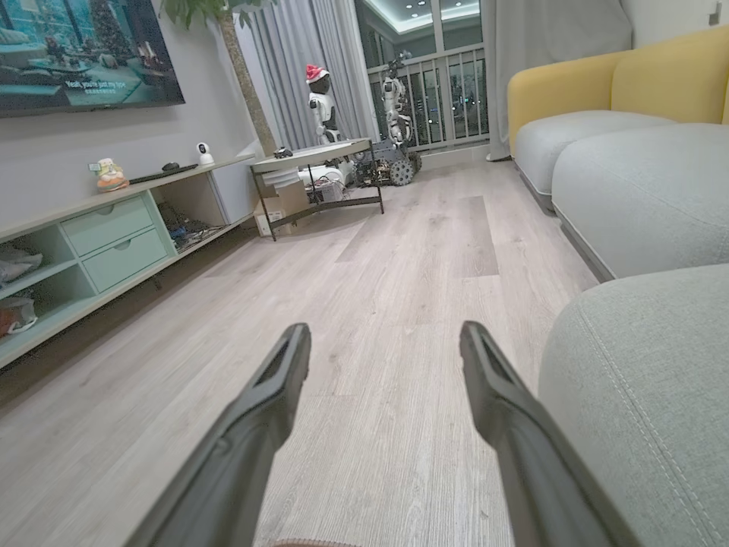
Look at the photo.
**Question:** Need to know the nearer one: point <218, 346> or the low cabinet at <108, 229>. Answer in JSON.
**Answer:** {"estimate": "point <218, 346>"}

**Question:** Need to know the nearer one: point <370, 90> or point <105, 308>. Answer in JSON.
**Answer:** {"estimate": "point <105, 308>"}

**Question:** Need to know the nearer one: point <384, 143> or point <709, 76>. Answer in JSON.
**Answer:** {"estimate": "point <709, 76>"}

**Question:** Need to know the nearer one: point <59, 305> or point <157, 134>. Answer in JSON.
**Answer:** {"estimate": "point <59, 305>"}

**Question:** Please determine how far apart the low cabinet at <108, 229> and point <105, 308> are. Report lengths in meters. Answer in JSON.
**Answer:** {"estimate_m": 0.56}

